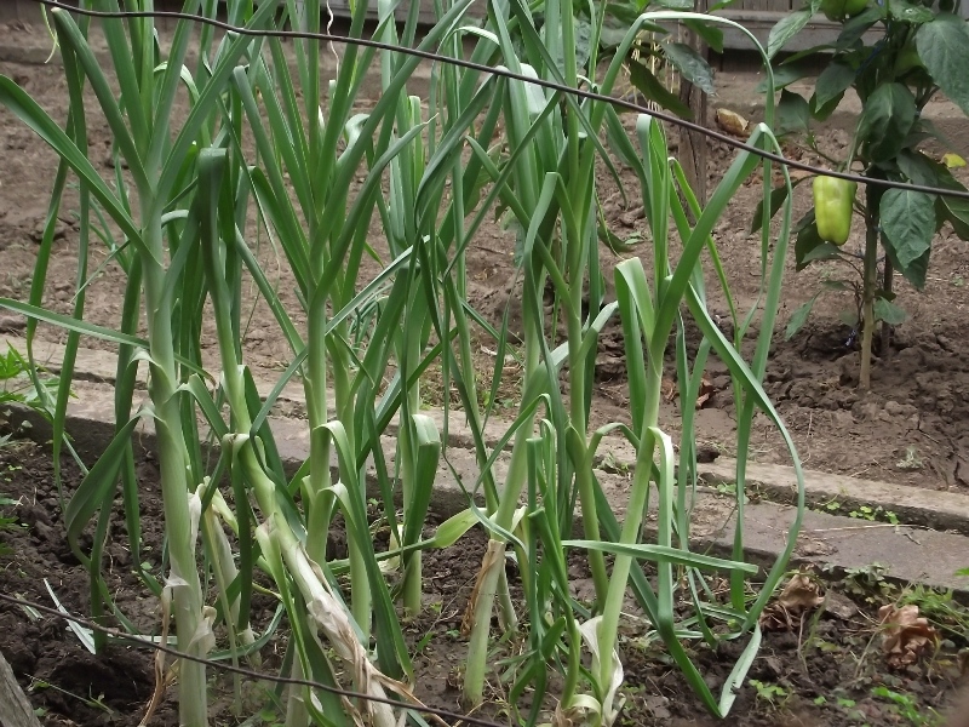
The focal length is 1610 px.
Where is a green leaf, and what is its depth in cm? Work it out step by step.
Location: (664, 555)
Opposite edges: (562, 541), (756, 570)
Size in the image = sqrt((756 - 562)^2 + (570 - 541)^2) = 196 px
Physical size ≈ 17.8 cm
Depth = focal length * physical size / size in the image = 1610 * 17.8 / 196 = 146.2 cm
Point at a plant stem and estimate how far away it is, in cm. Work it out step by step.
Location: (867, 293)
Opposite edges: (865, 390), (870, 194)
Size in the image = sqrt((870 - 865)^2 + (390 - 194)^2) = 196 px
Physical size ≈ 27.6 cm
Depth = focal length * physical size / size in the image = 1610 * 27.6 / 196 = 226.7 cm
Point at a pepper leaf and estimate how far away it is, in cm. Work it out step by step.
Location: (907, 223)
Opposite edges: (905, 189), (910, 263)
Size in the image = sqrt((910 - 905)^2 + (263 - 189)^2) = 74 px
Physical size ≈ 9.7 cm
Depth = focal length * physical size / size in the image = 1610 * 9.7 / 74 = 211.0 cm
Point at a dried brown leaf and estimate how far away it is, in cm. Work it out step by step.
Location: (905, 634)
Opposite edges: (893, 606), (913, 663)
Size in the image = sqrt((913 - 893)^2 + (663 - 606)^2) = 60 px
Physical size ≈ 6.4 cm
Depth = focal length * physical size / size in the image = 1610 * 6.4 / 60 = 171.7 cm
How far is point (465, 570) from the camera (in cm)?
186.4
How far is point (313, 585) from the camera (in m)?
1.473
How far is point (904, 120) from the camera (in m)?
2.153
